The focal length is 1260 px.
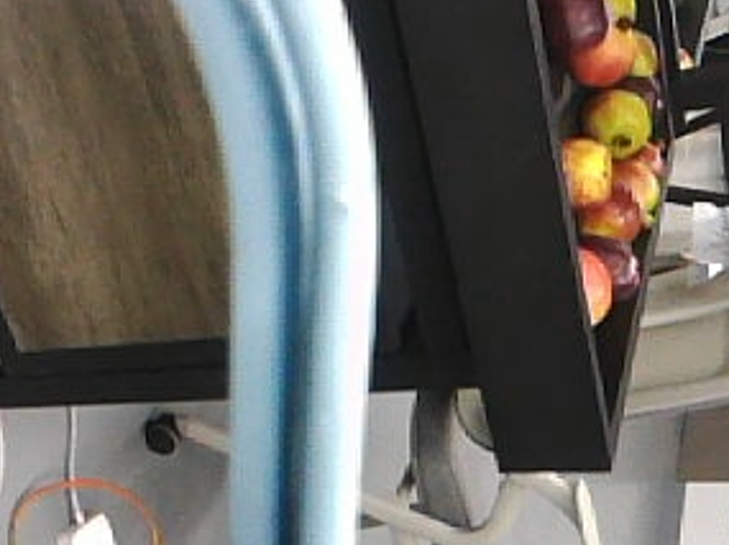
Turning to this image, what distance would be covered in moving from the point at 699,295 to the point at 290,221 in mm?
1678

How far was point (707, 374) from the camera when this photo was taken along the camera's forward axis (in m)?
1.63

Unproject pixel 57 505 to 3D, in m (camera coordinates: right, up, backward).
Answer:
(-0.401, -0.305, -1.618)

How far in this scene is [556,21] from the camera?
121.8 centimetres

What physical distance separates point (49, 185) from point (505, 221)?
477mm

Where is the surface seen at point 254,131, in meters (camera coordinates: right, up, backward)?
(-0.008, 0.010, -0.087)

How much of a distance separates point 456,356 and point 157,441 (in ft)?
2.68

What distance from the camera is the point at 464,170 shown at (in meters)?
1.06

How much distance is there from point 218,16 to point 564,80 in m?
1.32

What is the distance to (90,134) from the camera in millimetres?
1221

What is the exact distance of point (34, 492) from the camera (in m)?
1.58

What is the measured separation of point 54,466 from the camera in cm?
161.6

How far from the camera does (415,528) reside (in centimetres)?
177.7

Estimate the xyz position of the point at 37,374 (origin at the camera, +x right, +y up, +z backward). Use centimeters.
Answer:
(-36.6, -11.4, -138.6)

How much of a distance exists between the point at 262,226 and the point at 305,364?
0.01 metres

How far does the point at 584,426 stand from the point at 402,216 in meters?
0.25

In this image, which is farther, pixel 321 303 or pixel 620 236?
pixel 620 236

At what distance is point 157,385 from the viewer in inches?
52.63

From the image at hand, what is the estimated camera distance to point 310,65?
0.282 feet

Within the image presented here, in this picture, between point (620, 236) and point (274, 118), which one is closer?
point (274, 118)
